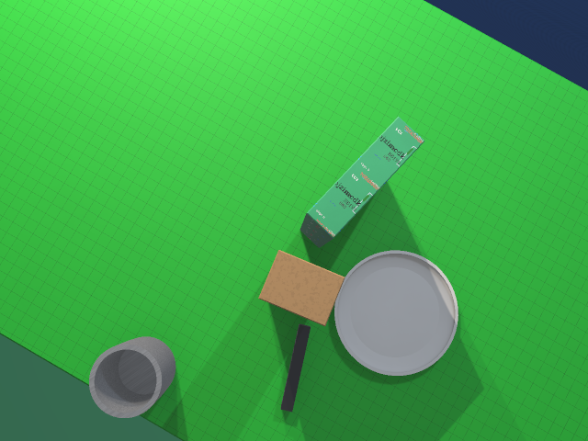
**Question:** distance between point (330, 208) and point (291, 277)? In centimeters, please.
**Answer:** 6

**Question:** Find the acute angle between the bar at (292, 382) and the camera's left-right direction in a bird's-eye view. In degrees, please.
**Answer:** 77

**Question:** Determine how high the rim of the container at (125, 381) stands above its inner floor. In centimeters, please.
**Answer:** 7

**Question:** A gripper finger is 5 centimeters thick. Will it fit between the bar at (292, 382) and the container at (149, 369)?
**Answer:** Yes

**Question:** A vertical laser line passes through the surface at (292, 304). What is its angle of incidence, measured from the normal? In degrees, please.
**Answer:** 0

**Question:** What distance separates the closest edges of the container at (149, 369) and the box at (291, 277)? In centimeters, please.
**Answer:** 12

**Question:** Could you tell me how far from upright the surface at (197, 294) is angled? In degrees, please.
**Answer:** 90

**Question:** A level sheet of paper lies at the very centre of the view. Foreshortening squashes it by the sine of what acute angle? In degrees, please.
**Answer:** 85

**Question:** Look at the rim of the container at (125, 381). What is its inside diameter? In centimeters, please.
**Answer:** 6

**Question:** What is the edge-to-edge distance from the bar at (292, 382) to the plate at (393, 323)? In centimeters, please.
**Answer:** 3

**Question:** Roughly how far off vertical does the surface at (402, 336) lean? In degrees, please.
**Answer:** 90

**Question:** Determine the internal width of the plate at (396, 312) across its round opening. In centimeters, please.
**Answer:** 13

